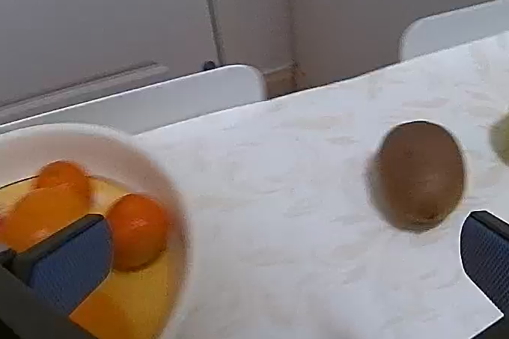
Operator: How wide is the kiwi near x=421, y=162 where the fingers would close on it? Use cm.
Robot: ~4.7 centimetres
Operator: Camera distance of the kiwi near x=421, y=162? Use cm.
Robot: ~28.9 centimetres
